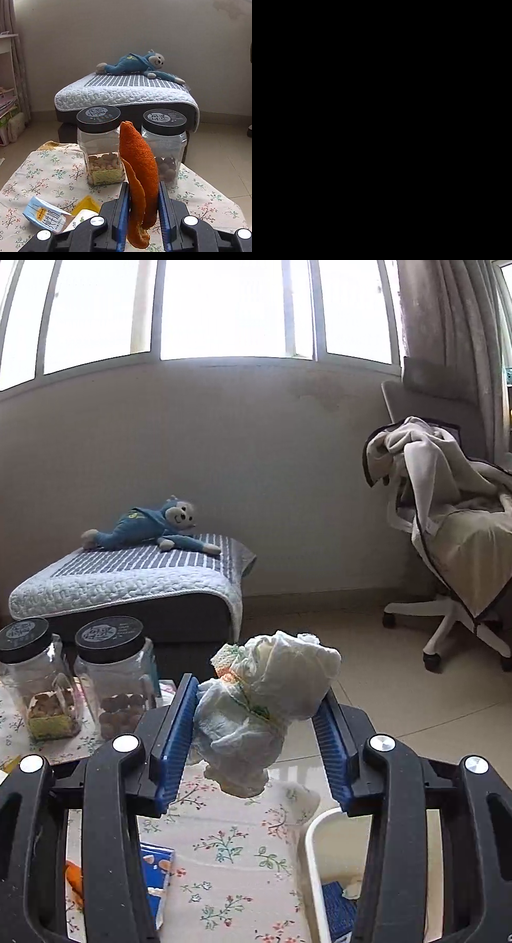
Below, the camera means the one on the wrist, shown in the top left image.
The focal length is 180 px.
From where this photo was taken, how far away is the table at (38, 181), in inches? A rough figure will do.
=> Maybe 16 inches.
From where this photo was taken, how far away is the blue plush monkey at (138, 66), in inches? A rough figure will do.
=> Maybe 35 inches.
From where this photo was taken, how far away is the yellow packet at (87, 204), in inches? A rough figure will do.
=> Maybe 13 inches.
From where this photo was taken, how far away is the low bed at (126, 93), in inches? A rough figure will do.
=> Maybe 25 inches.
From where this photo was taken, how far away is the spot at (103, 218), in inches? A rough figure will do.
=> Maybe 3 inches.
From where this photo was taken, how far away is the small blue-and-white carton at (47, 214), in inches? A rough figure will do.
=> Maybe 11 inches.
